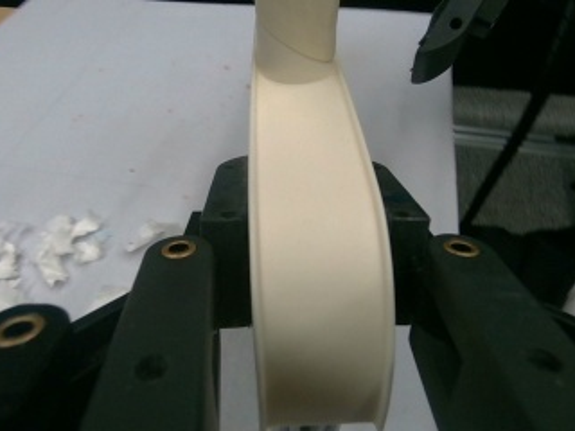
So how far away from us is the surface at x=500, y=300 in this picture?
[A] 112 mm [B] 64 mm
B
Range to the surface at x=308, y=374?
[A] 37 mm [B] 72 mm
B
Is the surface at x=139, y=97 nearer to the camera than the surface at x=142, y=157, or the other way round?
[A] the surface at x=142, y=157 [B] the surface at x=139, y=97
A
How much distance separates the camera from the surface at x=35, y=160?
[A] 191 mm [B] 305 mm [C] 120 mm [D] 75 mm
B
